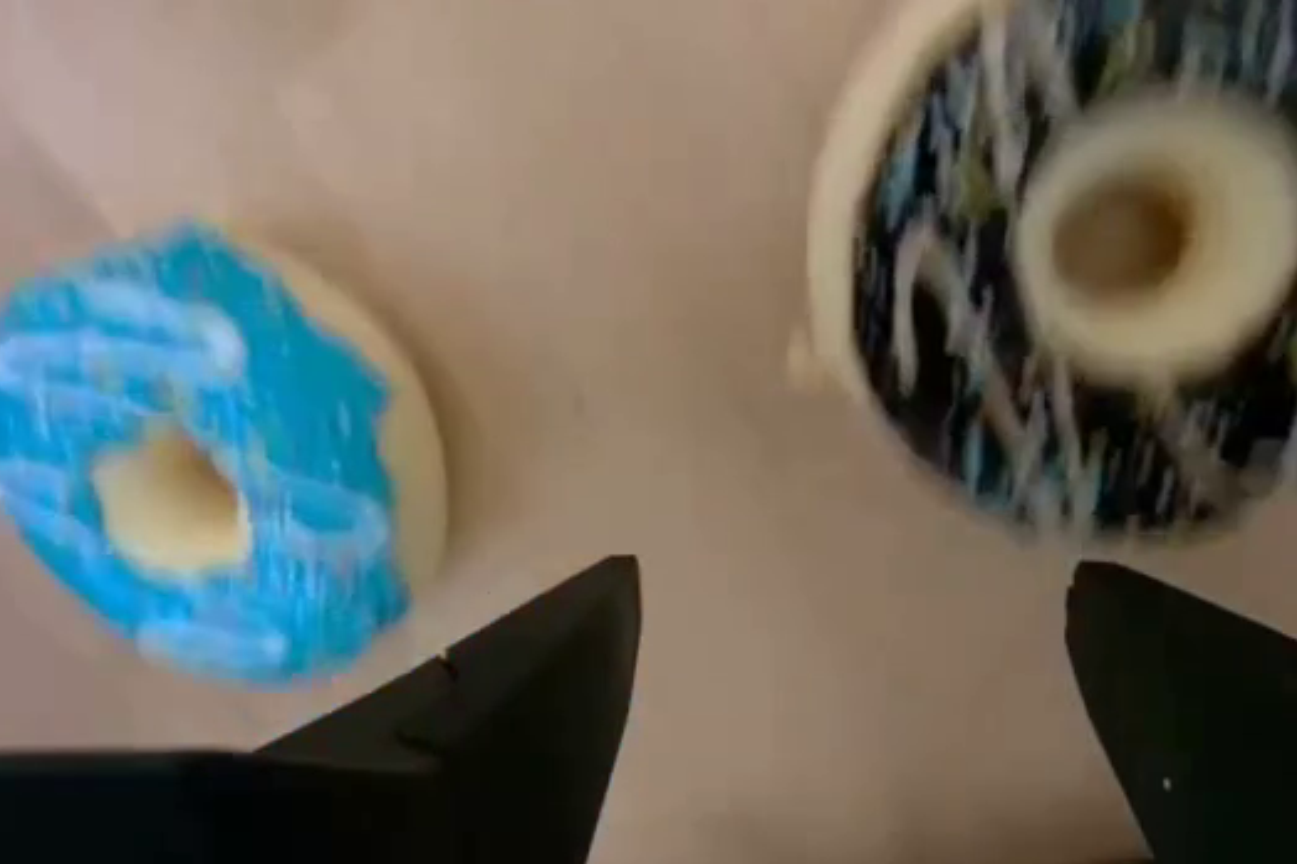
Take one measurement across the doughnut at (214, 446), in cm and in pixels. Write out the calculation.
True size ≈ 8.0 cm
Edges: (42, 276), (390, 624)
Size in the image = √((390 − 42)² + (624 − 276)²) = 492 px
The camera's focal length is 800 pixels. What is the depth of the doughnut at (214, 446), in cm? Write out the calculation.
Depth = focal length × true size ÷ size in the image = 800 × 8.0 ÷ 492 = 13.0 cm
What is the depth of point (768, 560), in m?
0.156
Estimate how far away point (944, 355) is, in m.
0.107
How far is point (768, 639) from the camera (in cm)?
16.3
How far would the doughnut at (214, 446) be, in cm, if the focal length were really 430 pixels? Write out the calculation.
Depth = focal length × true size ÷ size in the image = 430 × 8.0 ÷ 492 = 7.0 cm
